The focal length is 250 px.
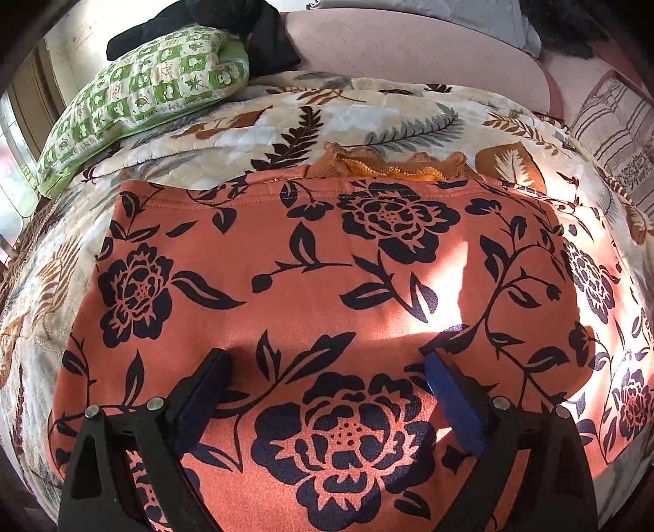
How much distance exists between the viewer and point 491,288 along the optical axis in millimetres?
113

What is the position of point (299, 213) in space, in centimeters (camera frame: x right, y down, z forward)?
(-1.6, -4.2, 15.3)

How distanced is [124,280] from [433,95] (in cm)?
50.4

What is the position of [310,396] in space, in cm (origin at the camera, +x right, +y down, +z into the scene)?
(-0.6, 4.7, 9.4)

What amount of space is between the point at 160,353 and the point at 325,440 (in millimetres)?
92

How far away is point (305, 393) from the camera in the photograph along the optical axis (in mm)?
95

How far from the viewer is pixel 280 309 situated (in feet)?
0.38

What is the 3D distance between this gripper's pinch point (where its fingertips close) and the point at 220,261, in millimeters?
75

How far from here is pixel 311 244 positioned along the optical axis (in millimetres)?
136

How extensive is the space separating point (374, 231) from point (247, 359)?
9.6 cm

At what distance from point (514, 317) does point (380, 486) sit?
10.3cm

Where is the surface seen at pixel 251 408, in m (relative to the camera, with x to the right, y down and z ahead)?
(-0.031, 0.053, 0.092)

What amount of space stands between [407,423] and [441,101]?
18.19 inches

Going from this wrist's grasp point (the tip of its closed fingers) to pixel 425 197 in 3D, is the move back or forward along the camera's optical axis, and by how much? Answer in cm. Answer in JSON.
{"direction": "forward", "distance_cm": 2.7}

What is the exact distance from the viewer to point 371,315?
0.366 feet

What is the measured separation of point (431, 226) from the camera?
139mm

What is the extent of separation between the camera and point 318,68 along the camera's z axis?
1.123ft

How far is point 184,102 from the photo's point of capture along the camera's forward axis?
273 millimetres

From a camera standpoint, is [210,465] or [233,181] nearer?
[210,465]

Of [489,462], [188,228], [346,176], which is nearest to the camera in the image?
[489,462]

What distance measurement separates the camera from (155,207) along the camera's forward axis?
0.16 m

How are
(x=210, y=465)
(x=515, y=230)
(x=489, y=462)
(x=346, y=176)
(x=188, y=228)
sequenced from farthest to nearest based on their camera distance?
(x=346, y=176) > (x=188, y=228) > (x=515, y=230) > (x=210, y=465) > (x=489, y=462)

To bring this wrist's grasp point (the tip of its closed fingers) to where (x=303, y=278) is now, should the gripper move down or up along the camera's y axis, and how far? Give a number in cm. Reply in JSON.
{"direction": "up", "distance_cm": 3.6}

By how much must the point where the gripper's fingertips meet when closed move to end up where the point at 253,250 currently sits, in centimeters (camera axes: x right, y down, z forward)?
(-4.0, -5.2, 0.5)

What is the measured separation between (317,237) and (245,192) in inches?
3.04

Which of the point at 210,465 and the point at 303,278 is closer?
the point at 210,465

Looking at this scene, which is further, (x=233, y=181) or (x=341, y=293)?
(x=233, y=181)
